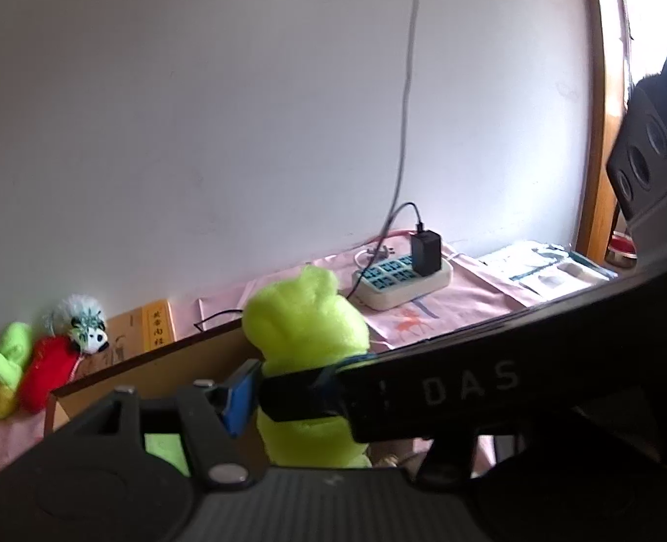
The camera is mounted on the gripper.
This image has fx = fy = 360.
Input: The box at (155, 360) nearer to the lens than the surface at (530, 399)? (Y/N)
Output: N
